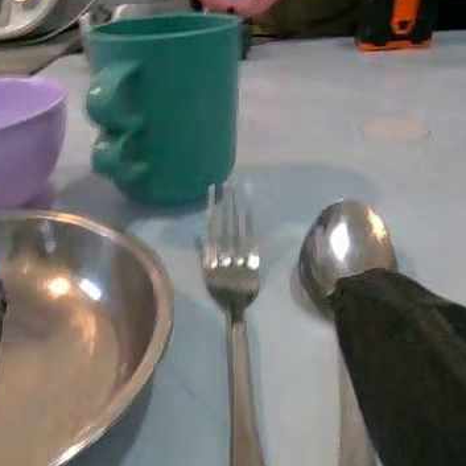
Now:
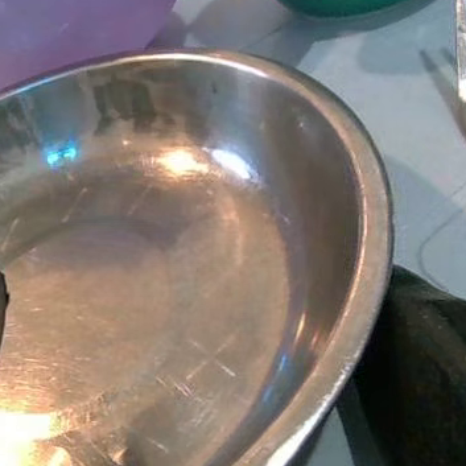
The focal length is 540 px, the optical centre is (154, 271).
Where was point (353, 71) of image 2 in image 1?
[156, 242]
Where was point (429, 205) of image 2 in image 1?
[181, 323]
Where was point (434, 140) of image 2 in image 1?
[191, 288]
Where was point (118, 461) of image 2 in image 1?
out of view
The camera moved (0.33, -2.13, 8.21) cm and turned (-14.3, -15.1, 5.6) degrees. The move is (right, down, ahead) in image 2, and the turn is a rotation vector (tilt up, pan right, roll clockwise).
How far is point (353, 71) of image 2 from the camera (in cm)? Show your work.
Match in image 1: (156, 242)
Lens distortion: small
Without the rotation = (156, 242) rotated by (14.3, 15.1, -5.6) degrees = (296, 90)
Shift in x = 296 - 353 = -57 px
Pixels from centre = 296 - 154 = 142 px
Depth = (focal length * move right - pixels from centre * move ahead) / shift = (540 * 0.33 - 142 * 8.21) / (-57) = (178.2 - 1165.82) / (-57) = -987.62 / (-57) = 17.3 cm
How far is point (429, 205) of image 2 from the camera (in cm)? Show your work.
Match in image 1: (181, 323)
Lens distortion: small
Without the rotation = (181, 323) rotated by (14.3, 15.1, -5.6) degrees = (329, 176)
Shift in x = 329 - 429 = -100 px
Pixels from centre = 329 - 154 = 175 px
Depth = (focal length * move right - pixels from centre * move ahead) / shift = (540 * 0.33 - 175 * 8.21) / (-100) = (178.2 - 1436.75) / (-100) = -1258.55 / (-100) = 12.6 cm
